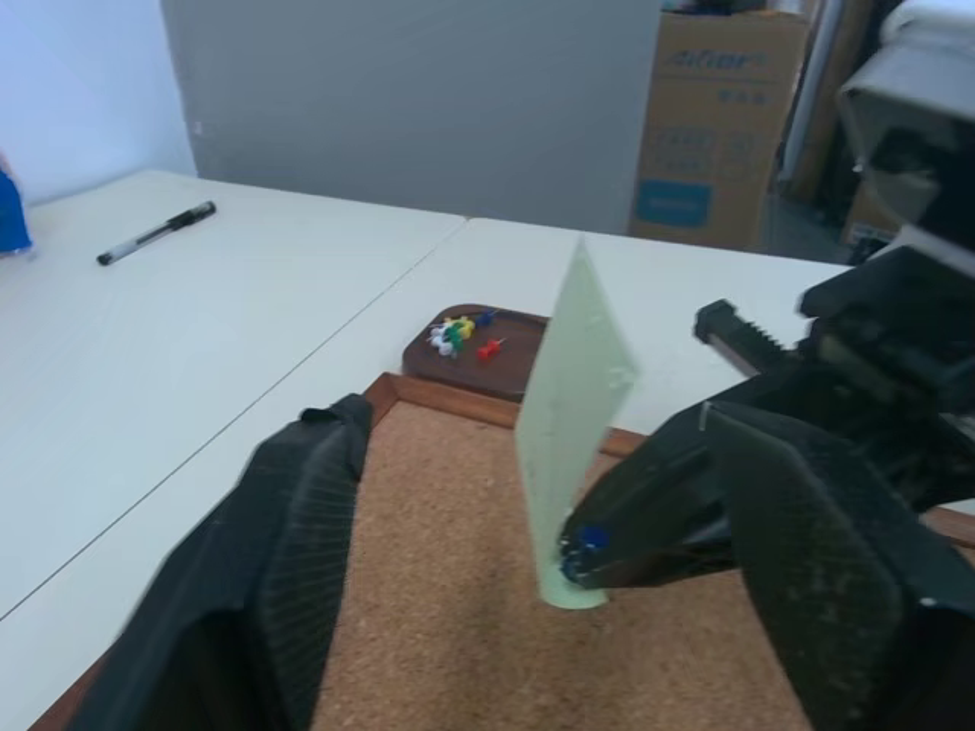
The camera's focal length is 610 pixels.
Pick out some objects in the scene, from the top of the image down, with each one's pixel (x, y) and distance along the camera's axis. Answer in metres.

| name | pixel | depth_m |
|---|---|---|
| black pen | [206, 209] | 0.554 |
| blue object | [14, 236] | 0.460 |
| brown tray | [506, 376] | 0.318 |
| brown tray | [444, 625] | 0.191 |

